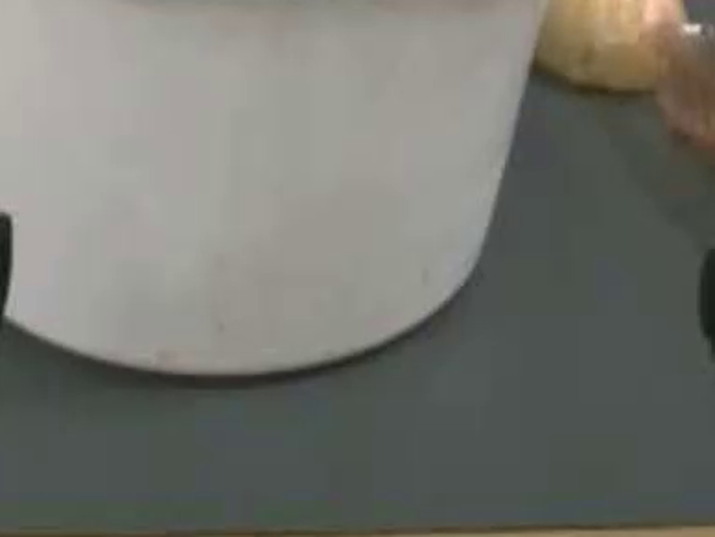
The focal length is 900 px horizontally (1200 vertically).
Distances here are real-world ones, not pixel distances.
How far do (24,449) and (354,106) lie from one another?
10.5cm

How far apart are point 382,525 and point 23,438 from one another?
9.3 cm

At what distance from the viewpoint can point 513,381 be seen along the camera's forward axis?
0.853ft

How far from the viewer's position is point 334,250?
9.18 inches

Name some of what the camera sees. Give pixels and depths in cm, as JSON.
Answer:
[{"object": "bowl", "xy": [210, 87], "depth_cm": 19.8}]

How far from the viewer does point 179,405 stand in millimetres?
240

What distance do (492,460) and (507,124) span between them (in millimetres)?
76

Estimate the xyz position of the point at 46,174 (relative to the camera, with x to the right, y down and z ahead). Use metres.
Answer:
(-0.076, -0.017, 0.213)

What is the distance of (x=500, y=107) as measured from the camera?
254 millimetres

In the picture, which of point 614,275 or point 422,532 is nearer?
point 422,532

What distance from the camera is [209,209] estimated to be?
0.706 feet

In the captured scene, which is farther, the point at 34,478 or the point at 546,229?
the point at 546,229

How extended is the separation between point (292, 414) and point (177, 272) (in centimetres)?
4.3

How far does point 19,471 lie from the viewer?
0.22 meters

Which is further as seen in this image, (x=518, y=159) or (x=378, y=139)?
(x=518, y=159)

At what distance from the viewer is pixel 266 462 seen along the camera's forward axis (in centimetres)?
22.8

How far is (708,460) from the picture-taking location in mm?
243

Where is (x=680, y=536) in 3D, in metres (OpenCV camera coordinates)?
(0.078, 0.049, 0.225)
